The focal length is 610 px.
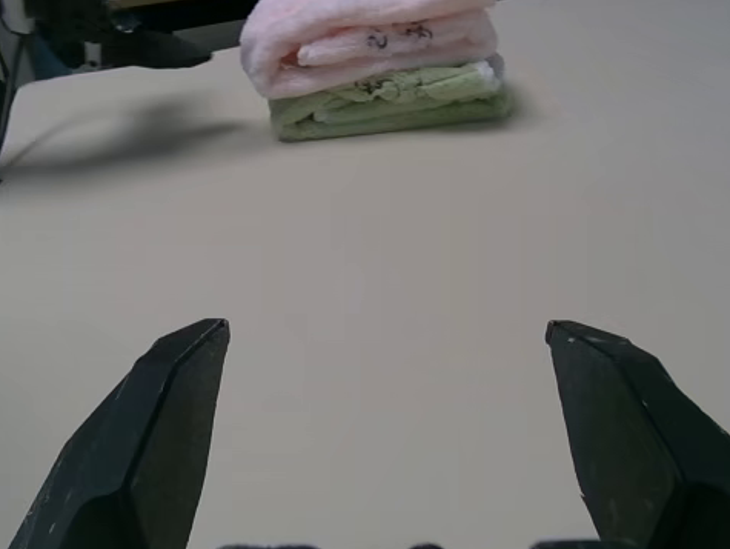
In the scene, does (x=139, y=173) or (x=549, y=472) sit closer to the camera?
(x=549, y=472)

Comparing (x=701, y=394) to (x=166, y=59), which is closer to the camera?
(x=701, y=394)

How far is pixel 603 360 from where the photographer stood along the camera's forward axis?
103mm

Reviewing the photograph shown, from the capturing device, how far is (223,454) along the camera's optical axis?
20.8cm

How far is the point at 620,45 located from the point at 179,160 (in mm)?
447

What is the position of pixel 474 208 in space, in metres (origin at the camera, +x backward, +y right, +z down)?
(-0.349, 0.061, -0.037)

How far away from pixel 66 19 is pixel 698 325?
0.389 metres

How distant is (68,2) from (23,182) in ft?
0.388

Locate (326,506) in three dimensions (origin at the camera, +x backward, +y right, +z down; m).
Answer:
(-0.191, -0.012, 0.074)

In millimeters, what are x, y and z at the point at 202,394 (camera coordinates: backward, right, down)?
(-108, -29, 22)

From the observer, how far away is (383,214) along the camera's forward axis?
1.127 feet

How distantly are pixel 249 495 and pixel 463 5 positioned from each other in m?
0.349

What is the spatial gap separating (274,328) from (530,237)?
14.5cm

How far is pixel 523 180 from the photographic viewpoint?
376mm

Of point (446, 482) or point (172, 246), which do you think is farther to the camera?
point (172, 246)

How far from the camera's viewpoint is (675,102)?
0.479 metres

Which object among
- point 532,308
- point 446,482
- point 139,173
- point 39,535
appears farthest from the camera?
point 139,173

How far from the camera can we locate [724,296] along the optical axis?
0.280 m

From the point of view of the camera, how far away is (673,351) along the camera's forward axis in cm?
25.0

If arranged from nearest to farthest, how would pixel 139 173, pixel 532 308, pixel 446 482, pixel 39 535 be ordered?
pixel 39 535, pixel 446 482, pixel 532 308, pixel 139 173

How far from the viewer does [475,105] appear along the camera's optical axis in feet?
1.496

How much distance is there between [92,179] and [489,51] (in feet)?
0.944

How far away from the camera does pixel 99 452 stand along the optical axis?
79mm
